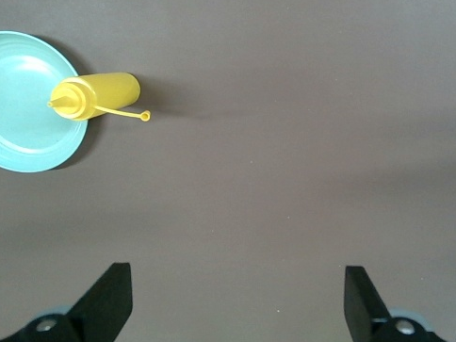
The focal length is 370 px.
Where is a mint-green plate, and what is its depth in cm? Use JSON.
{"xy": [12, 71], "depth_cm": 51.4}
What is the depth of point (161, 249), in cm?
58.3
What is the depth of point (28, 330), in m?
0.103
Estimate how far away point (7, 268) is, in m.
0.596
